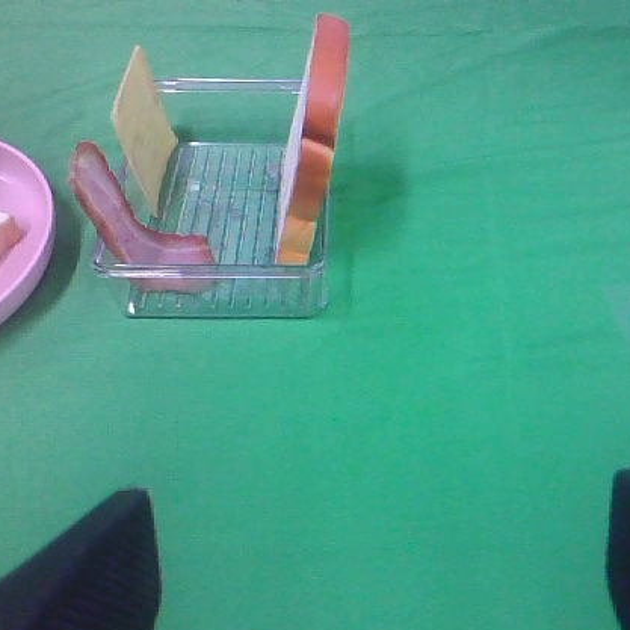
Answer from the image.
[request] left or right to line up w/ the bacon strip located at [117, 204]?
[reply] left
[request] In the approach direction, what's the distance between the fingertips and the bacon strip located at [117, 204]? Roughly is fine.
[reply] 14 in
